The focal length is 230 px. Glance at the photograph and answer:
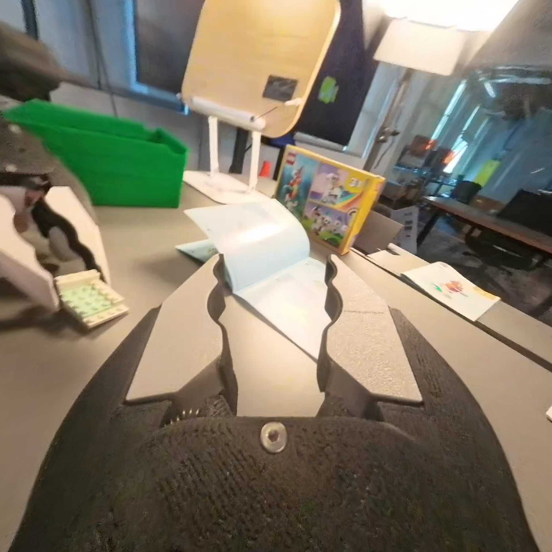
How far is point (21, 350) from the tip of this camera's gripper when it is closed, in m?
0.190

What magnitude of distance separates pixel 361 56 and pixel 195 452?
94.91 inches

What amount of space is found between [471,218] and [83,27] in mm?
3315

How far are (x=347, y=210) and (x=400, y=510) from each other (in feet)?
1.338

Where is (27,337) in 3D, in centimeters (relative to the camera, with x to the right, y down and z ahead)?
(-18.3, 4.5, 17.1)

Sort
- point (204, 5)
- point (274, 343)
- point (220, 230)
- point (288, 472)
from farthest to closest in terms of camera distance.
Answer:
1. point (204, 5)
2. point (220, 230)
3. point (274, 343)
4. point (288, 472)

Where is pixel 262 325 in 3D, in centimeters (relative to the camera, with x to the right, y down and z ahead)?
(-1.3, 5.1, 23.9)

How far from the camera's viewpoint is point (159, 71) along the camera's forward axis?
111.0 centimetres

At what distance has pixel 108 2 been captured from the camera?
179.8cm

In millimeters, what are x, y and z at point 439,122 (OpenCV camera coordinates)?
(3485, -3283, 4939)

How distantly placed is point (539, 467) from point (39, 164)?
485mm

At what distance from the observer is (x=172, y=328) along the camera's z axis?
8.2 cm

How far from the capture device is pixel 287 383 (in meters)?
0.192

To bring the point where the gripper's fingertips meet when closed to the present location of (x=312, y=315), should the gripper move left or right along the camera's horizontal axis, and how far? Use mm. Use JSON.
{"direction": "right", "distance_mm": 43}

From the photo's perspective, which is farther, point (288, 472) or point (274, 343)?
point (274, 343)

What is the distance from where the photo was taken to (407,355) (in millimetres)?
72

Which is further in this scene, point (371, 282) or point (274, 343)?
point (371, 282)

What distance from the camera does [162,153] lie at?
1.158 ft

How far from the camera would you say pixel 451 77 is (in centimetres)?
400.6

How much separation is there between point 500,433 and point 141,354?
0.296m

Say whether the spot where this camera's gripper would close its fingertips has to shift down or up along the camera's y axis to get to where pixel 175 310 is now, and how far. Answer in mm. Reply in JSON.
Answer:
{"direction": "down", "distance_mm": 27}

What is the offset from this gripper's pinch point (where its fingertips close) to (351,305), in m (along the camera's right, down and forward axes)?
(0.030, 0.025, -0.061)

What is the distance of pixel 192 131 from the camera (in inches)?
103.12

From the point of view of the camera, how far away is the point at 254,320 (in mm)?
243

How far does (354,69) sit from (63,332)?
232.0 centimetres

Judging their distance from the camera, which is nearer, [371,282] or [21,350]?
[21,350]

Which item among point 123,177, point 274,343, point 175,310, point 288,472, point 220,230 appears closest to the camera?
point 288,472
